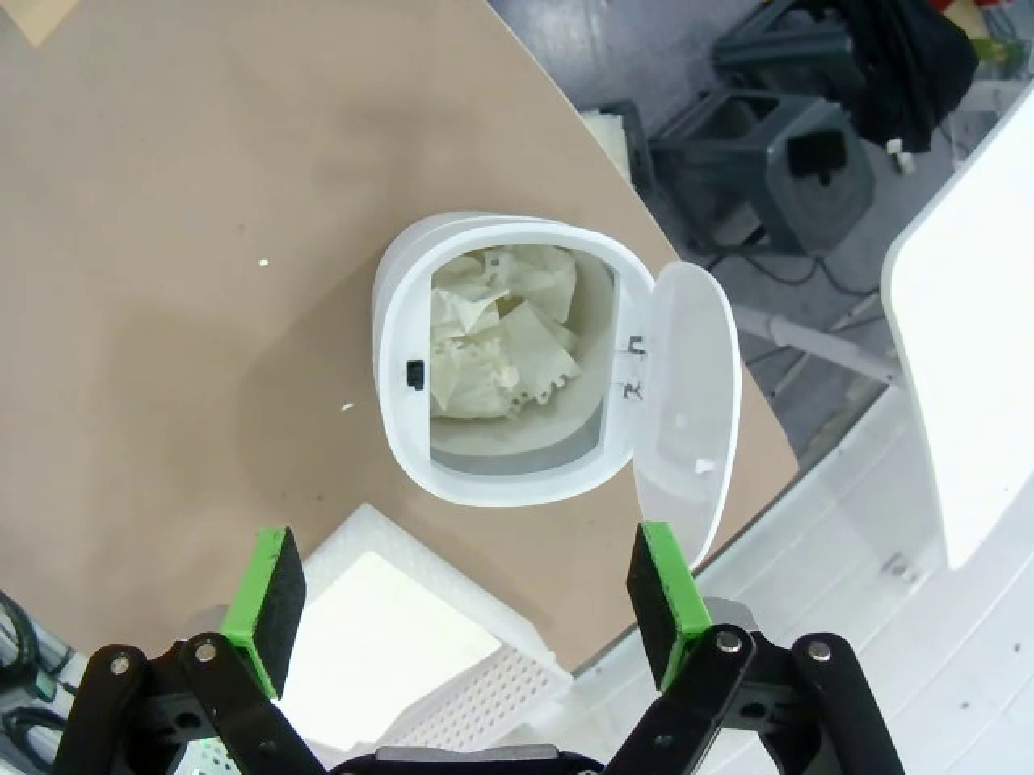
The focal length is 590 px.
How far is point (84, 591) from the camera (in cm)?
37.1
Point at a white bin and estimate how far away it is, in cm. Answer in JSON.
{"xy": [655, 394], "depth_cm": 24.8}
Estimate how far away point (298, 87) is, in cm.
30.1
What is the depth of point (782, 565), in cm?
150.7
